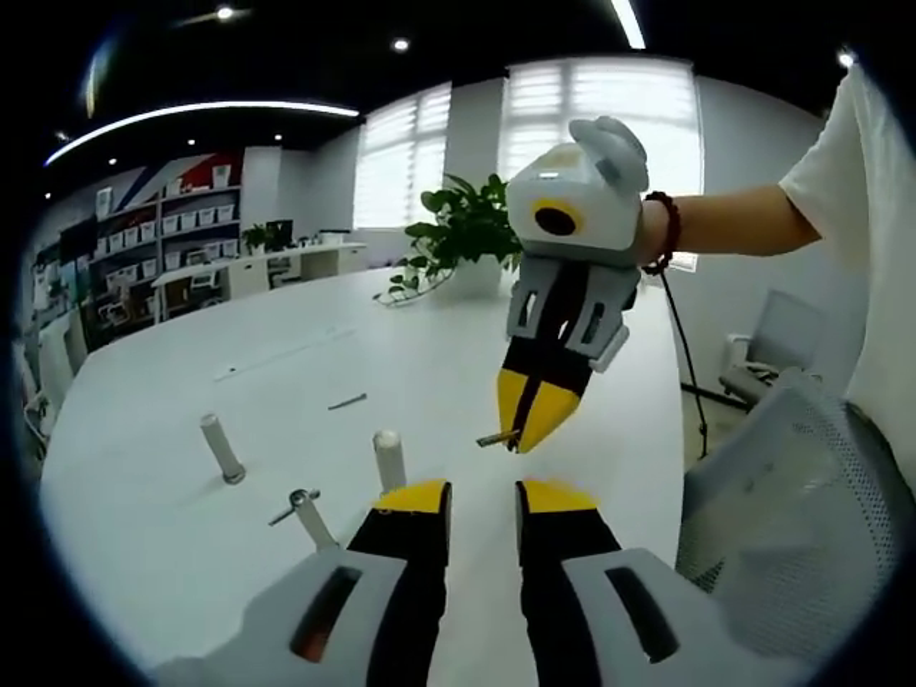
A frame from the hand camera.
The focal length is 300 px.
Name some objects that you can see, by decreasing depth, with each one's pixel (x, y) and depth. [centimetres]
white storage box: [229, 248], 336.4 cm
white window blind: [402, 143], 298.3 cm
green potted plant: [470, 241], 75.3 cm
white cylindrical post: [387, 444], 18.6 cm
white cylindrical post: [305, 508], 13.4 cm

